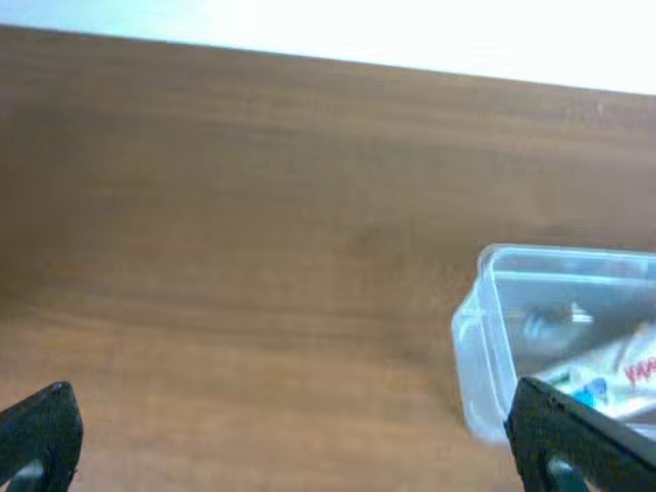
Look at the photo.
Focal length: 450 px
Prompt: the spot at pixel (73, 93) vs the spot at pixel (49, 436), which is further away
Response: spot at pixel (73, 93)

Prompt: Which is the far one, the spot at pixel (621, 398) or the spot at pixel (82, 231)?
Response: spot at pixel (82, 231)

Prompt: Find the distance between the spot at pixel (331, 135) and the camera. In cm, please. Number only.
Response: 53.5

Prompt: the spot at pixel (301, 433) further than 20 cm from cam
Response: Yep.

